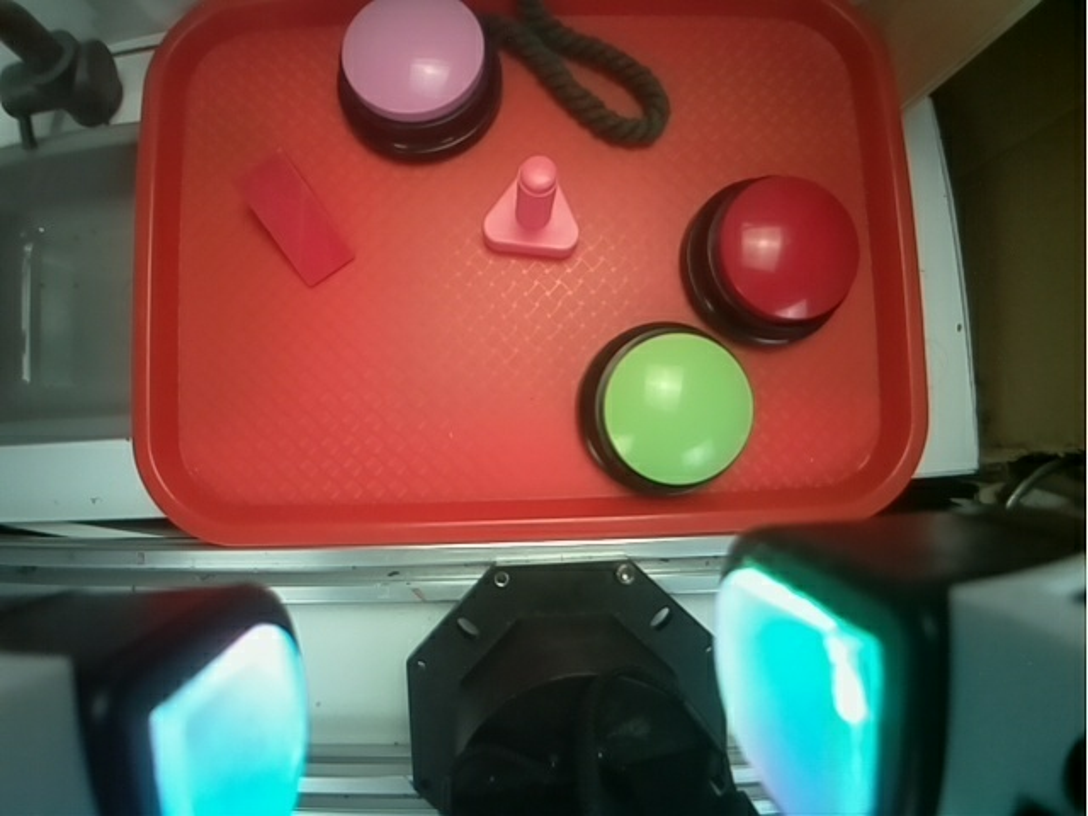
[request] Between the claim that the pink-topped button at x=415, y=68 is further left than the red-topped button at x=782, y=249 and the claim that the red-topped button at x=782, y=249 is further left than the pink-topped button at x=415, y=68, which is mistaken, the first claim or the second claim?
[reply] the second claim
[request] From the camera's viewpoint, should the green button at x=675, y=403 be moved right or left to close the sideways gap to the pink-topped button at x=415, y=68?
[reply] left
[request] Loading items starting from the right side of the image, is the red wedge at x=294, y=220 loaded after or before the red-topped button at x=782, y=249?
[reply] after
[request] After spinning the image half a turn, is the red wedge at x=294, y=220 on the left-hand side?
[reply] no
